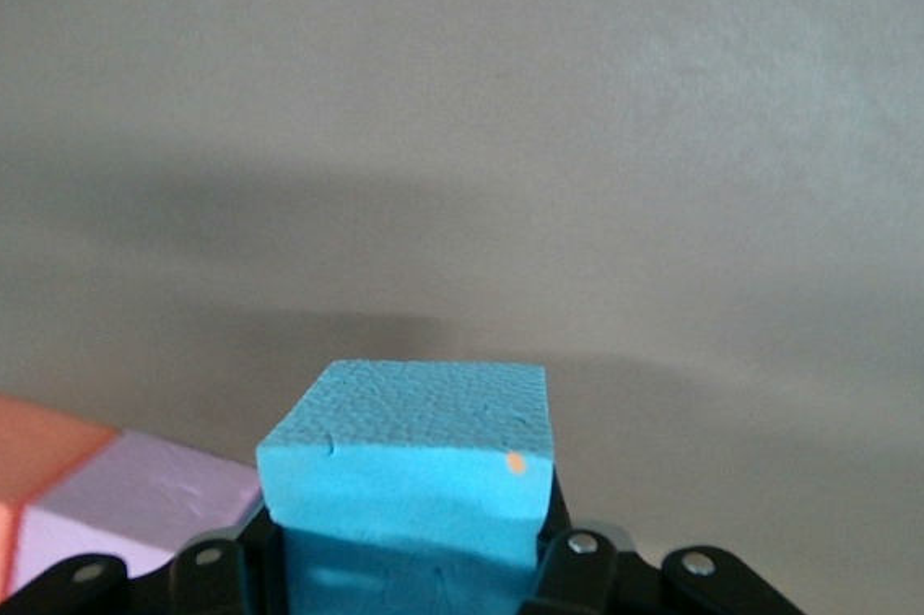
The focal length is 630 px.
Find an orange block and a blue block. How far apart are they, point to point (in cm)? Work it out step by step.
Orange block: pixel (7, 448), depth ≈ 24.4 cm
Blue block: pixel (407, 472), depth ≈ 11.5 cm
Gap in the image plane ≈ 17.2 cm
Depth gap = 24.4 − 11.5 = 12.9 cm
Straight-line distance = √(gap in the image plane² + depth gap²) = √(17.2² + 12.9²) = 21.5 cm
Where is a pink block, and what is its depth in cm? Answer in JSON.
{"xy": [147, 495], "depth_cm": 23.8}
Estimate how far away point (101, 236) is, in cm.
25.1
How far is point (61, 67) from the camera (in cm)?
24.0
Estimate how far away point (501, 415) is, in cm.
13.1
